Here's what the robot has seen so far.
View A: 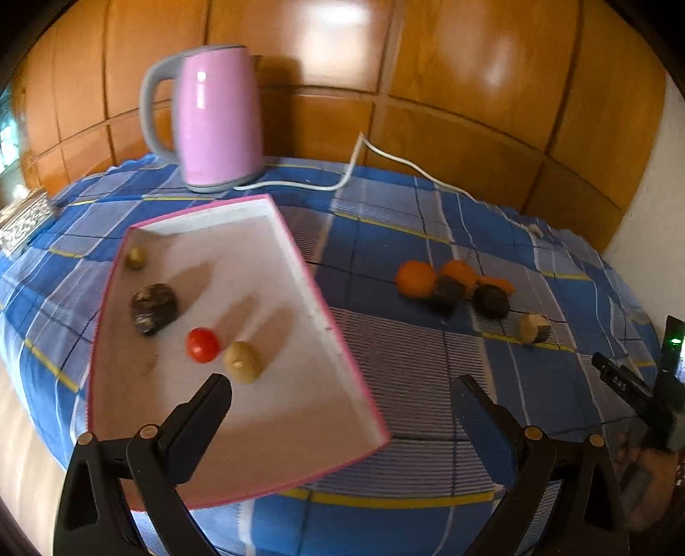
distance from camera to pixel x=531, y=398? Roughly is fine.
approx. 7 in
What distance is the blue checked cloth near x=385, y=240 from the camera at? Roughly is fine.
approx. 13 in
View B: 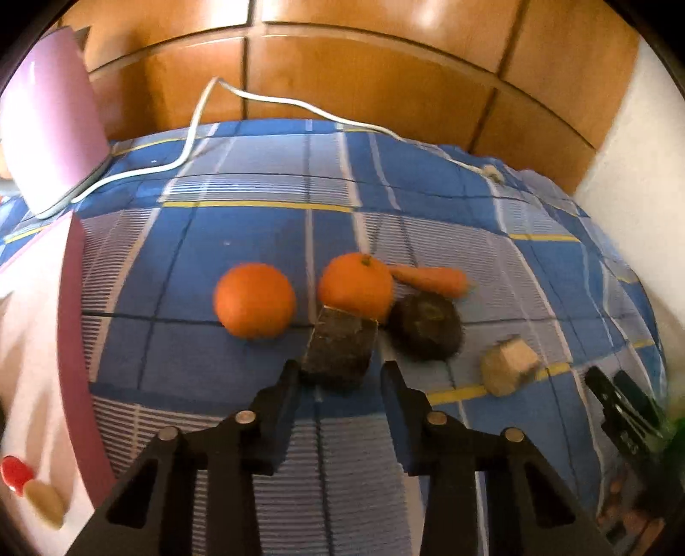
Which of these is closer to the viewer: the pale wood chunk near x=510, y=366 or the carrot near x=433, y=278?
the pale wood chunk
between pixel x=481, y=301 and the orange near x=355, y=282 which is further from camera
pixel x=481, y=301
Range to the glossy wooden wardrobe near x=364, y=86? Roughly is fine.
approx. 12 in
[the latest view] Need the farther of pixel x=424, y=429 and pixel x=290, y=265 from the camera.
pixel x=290, y=265
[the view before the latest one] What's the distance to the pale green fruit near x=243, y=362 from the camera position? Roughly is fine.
approx. 6 in
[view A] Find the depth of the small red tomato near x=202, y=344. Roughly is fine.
approx. 6 in
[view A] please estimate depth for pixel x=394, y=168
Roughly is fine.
approx. 19 in
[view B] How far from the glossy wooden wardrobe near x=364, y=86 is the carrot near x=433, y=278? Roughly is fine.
approx. 13 in
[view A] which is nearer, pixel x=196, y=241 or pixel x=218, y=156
pixel x=196, y=241
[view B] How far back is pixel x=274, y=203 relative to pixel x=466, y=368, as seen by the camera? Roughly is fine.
approx. 2 in
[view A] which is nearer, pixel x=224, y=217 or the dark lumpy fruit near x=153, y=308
the dark lumpy fruit near x=153, y=308
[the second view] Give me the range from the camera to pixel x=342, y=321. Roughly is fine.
approx. 5 in
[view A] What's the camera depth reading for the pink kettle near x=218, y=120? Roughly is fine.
approx. 11 in
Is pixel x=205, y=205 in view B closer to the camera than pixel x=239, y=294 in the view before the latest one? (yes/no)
yes
